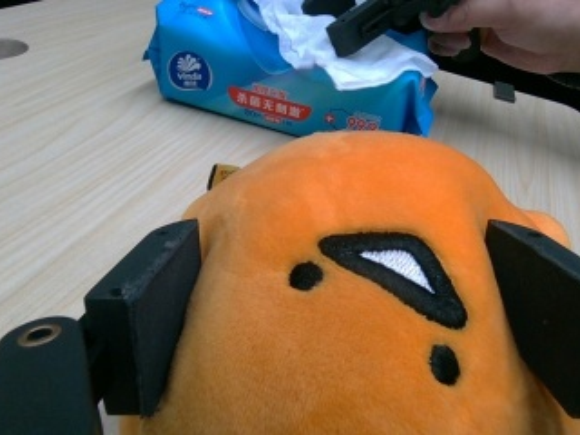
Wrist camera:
Is the spot at pixel <107, 140> set back farther from the camera than the spot at pixel <270, 276>?
yes
For the spot at pixel <48, 359> and the spot at pixel <328, 120>, which is farther from the camera? Tell me briefly.
The spot at pixel <328, 120>, by depth.
Estimate depth: the plush toy at <356, 263>. [cm] Tell me briefly.
About 7.6 centimeters from the camera.
What's the camera depth reading for the spot at pixel <173, 249>? [cm] Answer in a sentence.
The spot at pixel <173, 249> sits about 7.8 centimeters away.
Depth estimate for the spot at pixel <116, 408>, please. [cm] Answer in a sentence.
It's roughly 6.9 centimeters from the lens.
